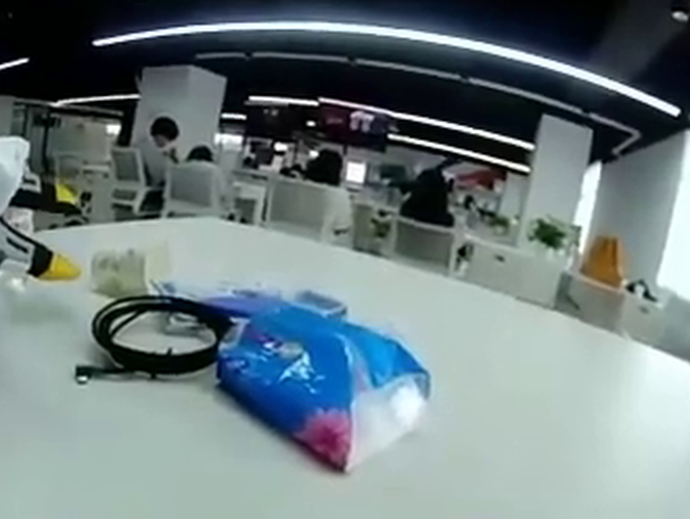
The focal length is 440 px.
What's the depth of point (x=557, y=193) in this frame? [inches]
206.4in
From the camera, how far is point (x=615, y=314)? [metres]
3.015m
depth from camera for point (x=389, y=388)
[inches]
11.6in
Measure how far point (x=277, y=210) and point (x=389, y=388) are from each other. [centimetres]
353.7cm
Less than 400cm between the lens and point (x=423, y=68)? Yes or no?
no
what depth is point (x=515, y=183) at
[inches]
215.7in
